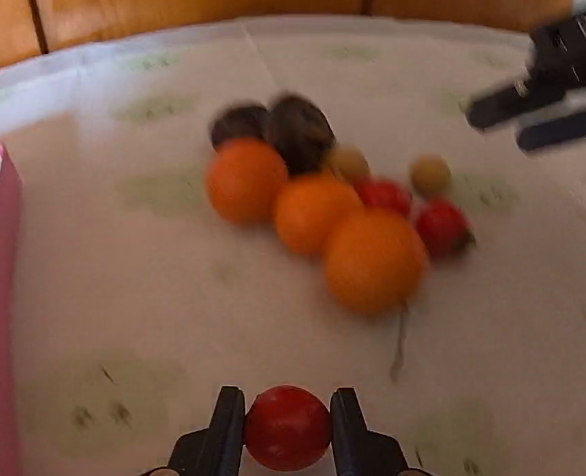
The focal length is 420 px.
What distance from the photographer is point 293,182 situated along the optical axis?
193 mm

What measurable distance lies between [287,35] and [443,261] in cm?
30.7

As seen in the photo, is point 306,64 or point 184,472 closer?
point 184,472

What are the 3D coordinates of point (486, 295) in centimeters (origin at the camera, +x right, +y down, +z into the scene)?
(9.2, 2.5, 18.2)

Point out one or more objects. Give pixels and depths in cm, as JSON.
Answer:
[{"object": "pink box", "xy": [5, 291], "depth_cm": 15.4}, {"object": "tomato", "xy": [288, 428], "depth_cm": 9.8}]

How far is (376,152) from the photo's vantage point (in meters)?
0.257

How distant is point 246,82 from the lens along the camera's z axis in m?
0.314

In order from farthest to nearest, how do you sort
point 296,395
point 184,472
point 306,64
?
point 306,64, point 296,395, point 184,472

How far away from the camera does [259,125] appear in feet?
0.764

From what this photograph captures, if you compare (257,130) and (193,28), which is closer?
(257,130)

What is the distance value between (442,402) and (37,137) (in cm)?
30.2

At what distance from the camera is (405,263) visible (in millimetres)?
150

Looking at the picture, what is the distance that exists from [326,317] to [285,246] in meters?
0.042

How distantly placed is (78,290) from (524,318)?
207 millimetres

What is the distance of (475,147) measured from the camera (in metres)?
0.276

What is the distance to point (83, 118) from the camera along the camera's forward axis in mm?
275

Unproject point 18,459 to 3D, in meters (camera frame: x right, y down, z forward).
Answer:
(-0.099, 0.076, 0.111)

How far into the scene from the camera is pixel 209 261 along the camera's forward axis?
0.187 metres
